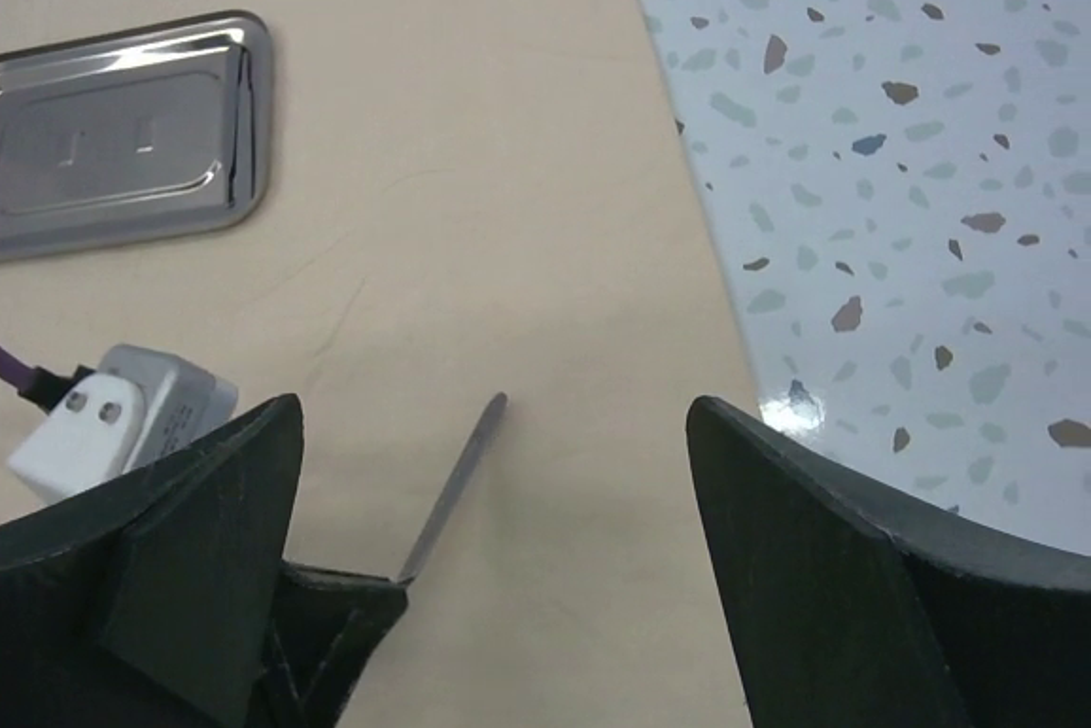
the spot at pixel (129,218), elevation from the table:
0.0 cm
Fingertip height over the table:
24.2 cm
